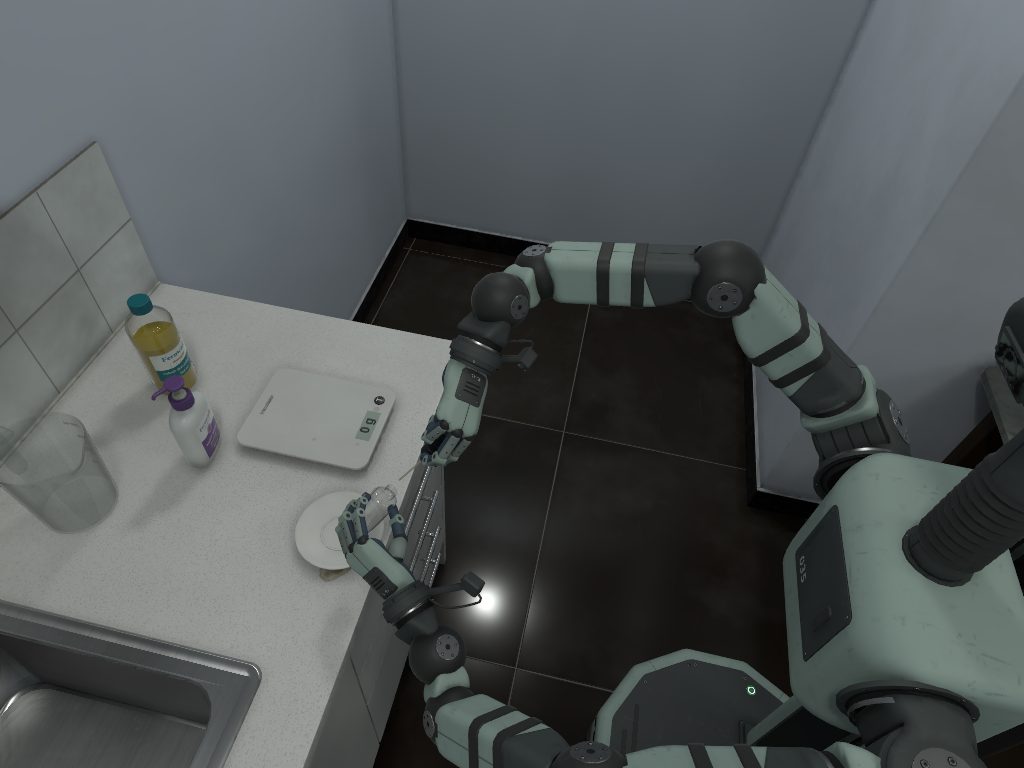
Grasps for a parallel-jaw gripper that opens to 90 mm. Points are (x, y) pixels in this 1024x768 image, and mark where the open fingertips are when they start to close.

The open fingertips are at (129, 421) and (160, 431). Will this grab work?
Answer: No

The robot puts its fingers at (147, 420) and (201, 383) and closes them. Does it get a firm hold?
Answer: Yes

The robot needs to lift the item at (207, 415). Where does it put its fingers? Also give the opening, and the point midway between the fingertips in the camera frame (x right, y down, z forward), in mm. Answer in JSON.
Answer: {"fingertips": [[166, 418], [197, 378]], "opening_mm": 79, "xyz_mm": [-475, 20, 966]}

